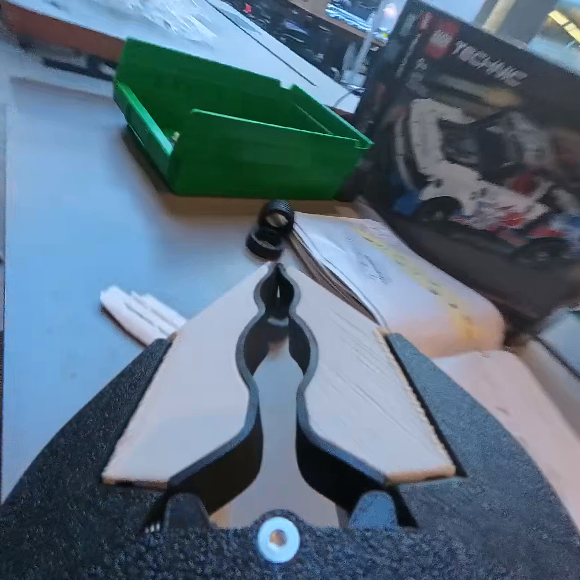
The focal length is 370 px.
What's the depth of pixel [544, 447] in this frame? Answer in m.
~0.334 m

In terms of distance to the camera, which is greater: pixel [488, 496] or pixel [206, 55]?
Pixel [206, 55]

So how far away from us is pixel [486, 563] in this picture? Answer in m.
~0.049 m

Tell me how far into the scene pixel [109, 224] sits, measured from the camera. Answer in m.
~0.353 m

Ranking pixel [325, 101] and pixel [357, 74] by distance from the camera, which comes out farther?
Pixel [357, 74]

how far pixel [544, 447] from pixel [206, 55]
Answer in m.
~0.781 m

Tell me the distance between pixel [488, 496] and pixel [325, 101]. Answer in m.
~0.877 m

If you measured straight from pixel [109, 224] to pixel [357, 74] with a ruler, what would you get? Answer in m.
~3.451 m

